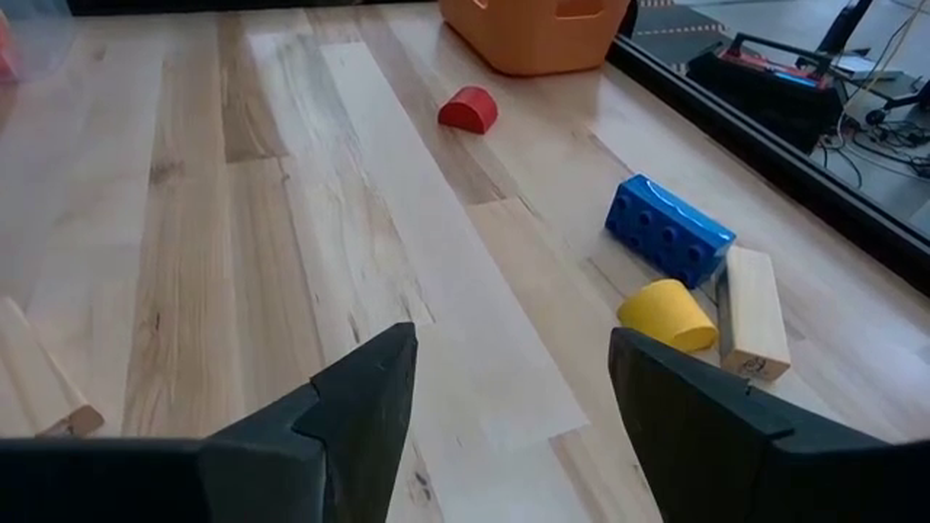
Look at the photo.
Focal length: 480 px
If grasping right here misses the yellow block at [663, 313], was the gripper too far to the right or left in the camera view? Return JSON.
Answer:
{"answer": "left"}
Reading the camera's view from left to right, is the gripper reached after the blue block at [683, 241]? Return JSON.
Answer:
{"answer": "no"}
